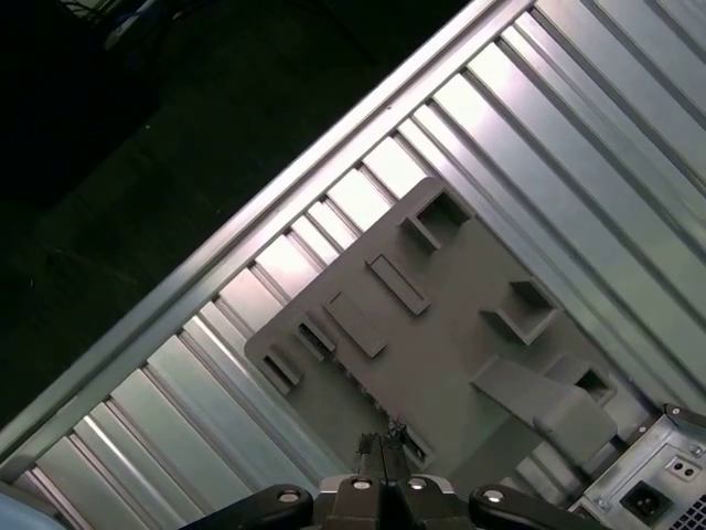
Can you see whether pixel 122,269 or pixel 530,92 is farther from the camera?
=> pixel 122,269
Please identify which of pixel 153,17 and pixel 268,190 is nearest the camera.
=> pixel 268,190
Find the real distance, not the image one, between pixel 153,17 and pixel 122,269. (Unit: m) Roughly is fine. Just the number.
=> 0.66
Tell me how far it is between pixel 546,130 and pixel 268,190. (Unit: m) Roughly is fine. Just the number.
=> 0.24
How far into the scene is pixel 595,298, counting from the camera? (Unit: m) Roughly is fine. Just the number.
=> 0.36
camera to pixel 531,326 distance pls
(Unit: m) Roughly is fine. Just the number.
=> 0.32
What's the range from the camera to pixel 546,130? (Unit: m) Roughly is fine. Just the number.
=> 0.36
